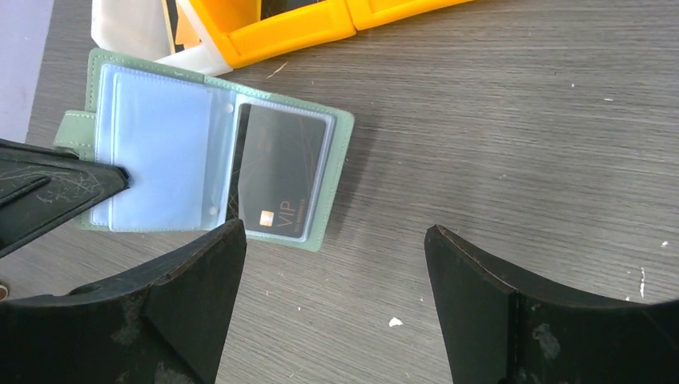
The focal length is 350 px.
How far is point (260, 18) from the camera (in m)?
0.327
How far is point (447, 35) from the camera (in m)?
0.258
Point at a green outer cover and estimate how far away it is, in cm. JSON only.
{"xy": [74, 139], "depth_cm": 19.0}
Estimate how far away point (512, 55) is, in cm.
23.8
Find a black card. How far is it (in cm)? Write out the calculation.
Location: (281, 172)
Edges: (266, 233), (285, 111)
Size in pixels = √((285 - 266)² + (233 - 111)²) = 123 px
Real size ≈ 8.3 cm
Depth = focal length · real size / size in pixels = 350 · 8.3 / 123 = 23.6 cm
